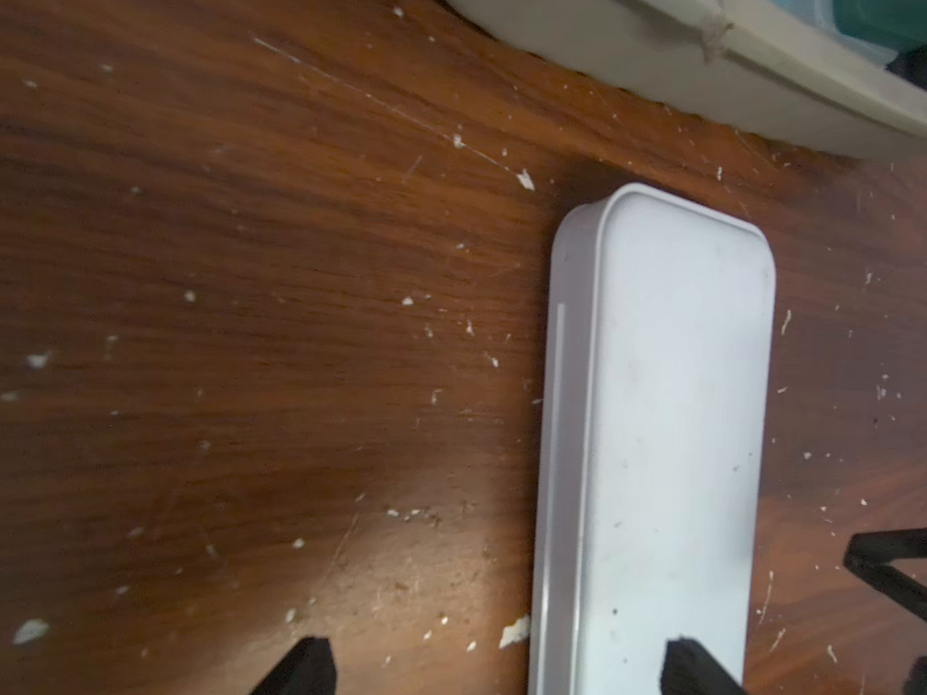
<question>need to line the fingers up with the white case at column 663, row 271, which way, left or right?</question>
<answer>Right</answer>
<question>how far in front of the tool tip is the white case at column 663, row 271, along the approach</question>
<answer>7.5 cm</answer>
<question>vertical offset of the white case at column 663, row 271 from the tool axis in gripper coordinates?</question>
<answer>Up by 5.2 cm</answer>
